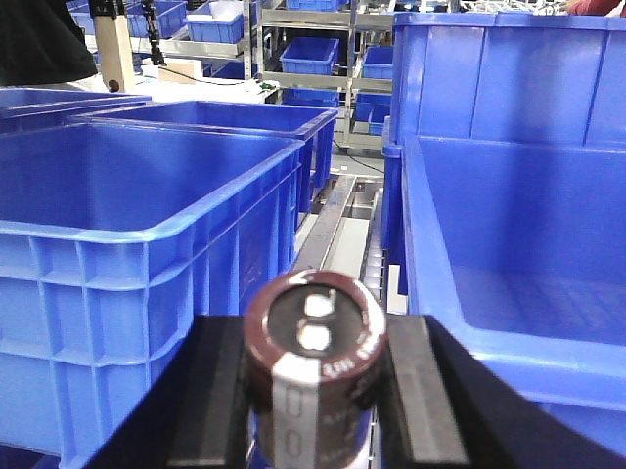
Which object has the greater depth, point (x=521, y=354) or the cylindrical capacitor @ (x=313, y=366)?
=> point (x=521, y=354)
Please report the distance between the lens and point (x=526, y=161). Measure in inches. No need to be exact.
=> 23
What is the depth separation between point (x=114, y=452) and point (x=399, y=23), the farther of the two (inches)? No need to be exact.
=> 21
If I drew a straight line from the roller track @ (x=374, y=250) to point (x=399, y=23), how long would it be (inches)? No need to be exact.
=> 13
Depth reading at point (x=382, y=275) (inches)? No need to be exact.
=> 27
